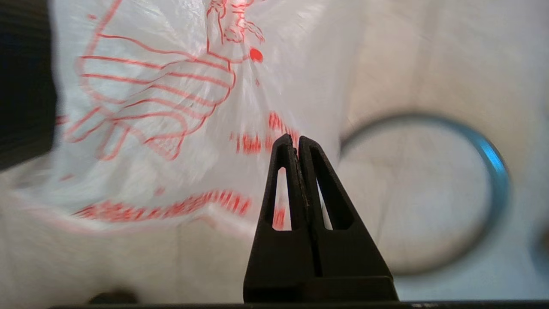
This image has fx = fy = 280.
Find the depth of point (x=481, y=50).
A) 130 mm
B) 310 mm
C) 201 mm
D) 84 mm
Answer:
B) 310 mm
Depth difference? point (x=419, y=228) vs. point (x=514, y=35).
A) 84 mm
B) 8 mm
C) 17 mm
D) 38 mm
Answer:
A) 84 mm
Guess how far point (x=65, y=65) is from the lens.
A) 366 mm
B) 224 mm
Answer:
B) 224 mm
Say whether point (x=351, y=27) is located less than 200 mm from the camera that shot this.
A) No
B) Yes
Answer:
A) No
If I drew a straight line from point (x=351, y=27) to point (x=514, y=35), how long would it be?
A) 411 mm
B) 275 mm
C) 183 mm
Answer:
C) 183 mm
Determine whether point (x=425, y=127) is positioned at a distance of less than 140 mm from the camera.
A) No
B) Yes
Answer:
A) No
